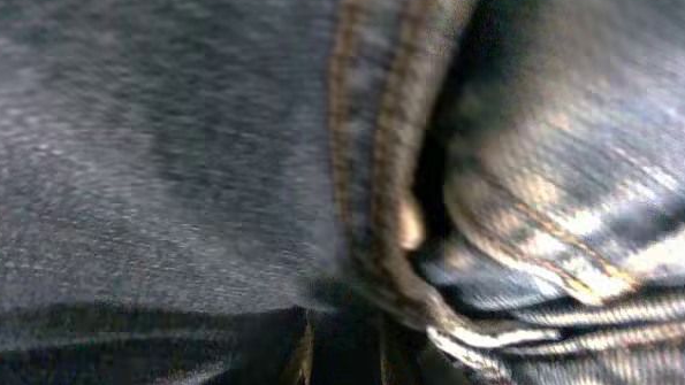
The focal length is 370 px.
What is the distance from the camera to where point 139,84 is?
7.6 centimetres

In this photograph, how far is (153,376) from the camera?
0.388 feet

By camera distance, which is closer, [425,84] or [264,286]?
[425,84]

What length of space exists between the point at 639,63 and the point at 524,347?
7.9 centimetres

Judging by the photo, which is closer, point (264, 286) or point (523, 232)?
point (523, 232)

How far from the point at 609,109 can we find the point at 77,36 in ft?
0.340

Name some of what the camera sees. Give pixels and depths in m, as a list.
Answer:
- jeans (157,155): 0.085 m

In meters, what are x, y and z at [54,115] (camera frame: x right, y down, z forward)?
(-0.061, -0.016, 0.079)

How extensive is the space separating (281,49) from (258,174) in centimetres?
2.9

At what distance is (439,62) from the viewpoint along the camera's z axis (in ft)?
0.235

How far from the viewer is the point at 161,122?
0.266 feet

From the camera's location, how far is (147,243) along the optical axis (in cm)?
9.8

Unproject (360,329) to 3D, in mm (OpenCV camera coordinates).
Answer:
(5, 36, 99)

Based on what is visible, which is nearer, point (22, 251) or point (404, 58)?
point (404, 58)

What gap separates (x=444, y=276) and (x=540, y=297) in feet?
0.087

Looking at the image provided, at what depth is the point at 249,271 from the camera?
10.5 cm

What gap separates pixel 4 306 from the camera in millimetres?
102

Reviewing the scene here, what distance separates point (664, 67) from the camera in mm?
66
